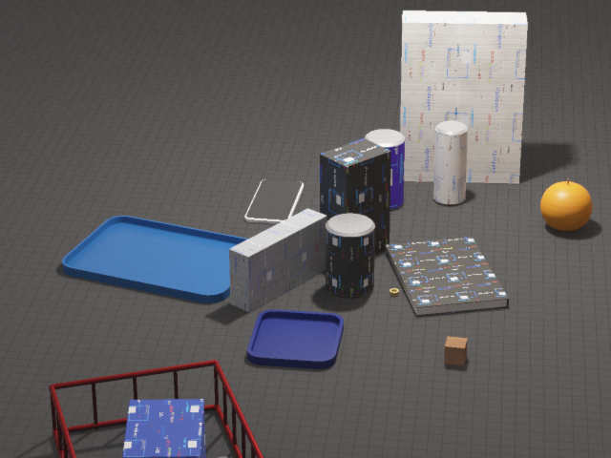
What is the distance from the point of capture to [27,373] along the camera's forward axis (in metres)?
2.58

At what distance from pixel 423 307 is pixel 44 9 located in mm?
1508

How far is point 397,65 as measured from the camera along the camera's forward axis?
11.849 ft

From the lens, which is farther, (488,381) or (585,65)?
(585,65)

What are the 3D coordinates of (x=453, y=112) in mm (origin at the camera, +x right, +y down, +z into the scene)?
(248, -195, 3074)

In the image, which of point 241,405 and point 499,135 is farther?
point 499,135

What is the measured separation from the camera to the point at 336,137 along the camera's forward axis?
3.30 meters

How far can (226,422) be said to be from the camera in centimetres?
244.7

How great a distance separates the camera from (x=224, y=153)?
3.25 m

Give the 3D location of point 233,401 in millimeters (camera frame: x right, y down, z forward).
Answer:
(-93, 222, 2371)

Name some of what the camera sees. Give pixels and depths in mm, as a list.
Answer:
- phone (274, 201): 3052 mm
- tray (156, 259): 2883 mm

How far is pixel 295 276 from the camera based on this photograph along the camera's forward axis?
2797 mm

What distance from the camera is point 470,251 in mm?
2875

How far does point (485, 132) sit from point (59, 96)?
2.833 ft

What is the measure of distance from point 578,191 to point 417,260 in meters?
0.29

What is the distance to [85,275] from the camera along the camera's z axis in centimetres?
282.9

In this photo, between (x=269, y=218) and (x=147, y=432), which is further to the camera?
(x=269, y=218)

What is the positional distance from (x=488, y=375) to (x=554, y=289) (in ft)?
0.91
